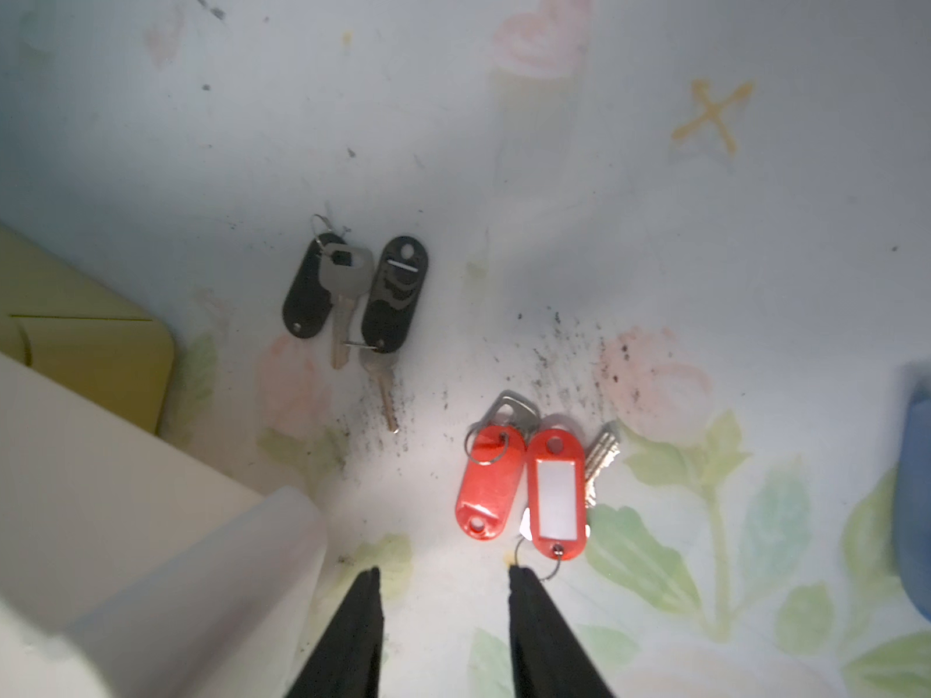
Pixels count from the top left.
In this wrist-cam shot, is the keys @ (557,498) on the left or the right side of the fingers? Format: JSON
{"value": "right"}

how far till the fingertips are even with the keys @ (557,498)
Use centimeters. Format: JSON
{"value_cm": 5.4}

